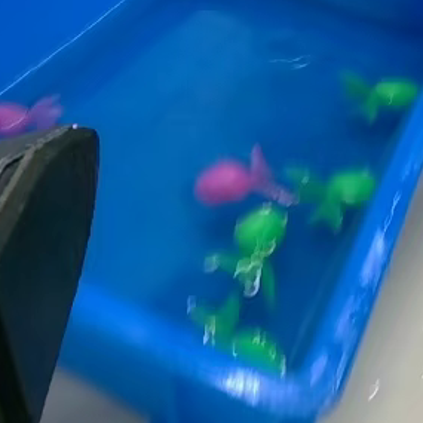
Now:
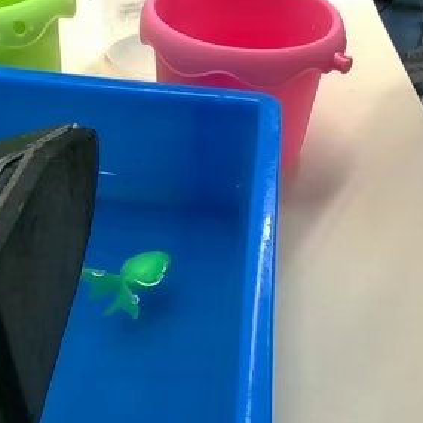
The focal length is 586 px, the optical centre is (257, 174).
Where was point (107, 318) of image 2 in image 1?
[316, 84]
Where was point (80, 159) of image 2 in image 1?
on the gripper
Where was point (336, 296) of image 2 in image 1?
out of view
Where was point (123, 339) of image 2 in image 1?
[325, 100]
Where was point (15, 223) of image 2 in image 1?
on the gripper
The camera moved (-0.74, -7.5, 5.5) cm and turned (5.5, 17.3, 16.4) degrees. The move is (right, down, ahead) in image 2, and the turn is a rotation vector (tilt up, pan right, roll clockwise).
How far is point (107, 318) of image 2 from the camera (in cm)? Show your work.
Match in image 1: (316, 84)
Lens distortion: small
With the camera's turn undone = (316, 84) rotated by (-5.5, -17.3, -16.4) degrees = (120, 152)
Parallax in y = 152 - 318 = -166 px
Pixels from centre = 152 - 174 = -22 px
Depth = (focal length × move down - pixels from centre × move ahead) / parallax = (586 × (-7.5) - (-22) × 5.5) / (-166) = (-4395 - (-121)) / (-166) = -4274 / (-166) = 25.7 cm
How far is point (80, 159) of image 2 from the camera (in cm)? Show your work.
Match in image 1: it moves with the camera, so can't triangulate
Depth ≈ 8.8 cm
